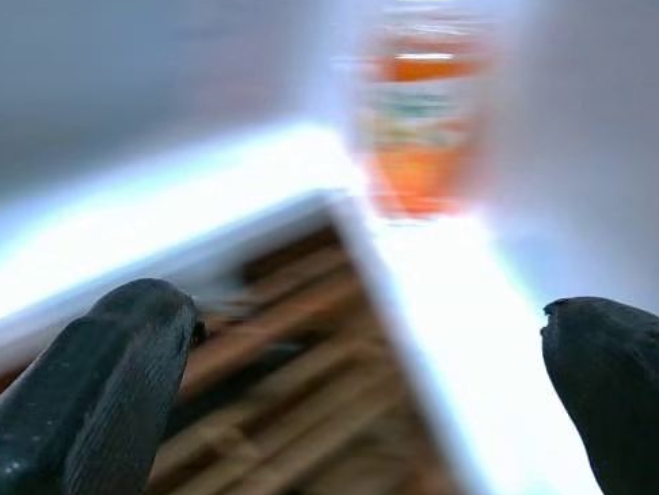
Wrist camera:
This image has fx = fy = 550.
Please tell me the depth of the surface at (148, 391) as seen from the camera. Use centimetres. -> 7.9 cm
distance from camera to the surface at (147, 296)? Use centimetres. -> 8.5 cm
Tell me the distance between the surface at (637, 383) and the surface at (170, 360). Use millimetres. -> 69 mm
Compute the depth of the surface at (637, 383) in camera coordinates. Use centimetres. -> 7.2 cm
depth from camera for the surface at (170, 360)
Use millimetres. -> 90 mm
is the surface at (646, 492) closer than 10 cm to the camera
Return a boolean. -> true
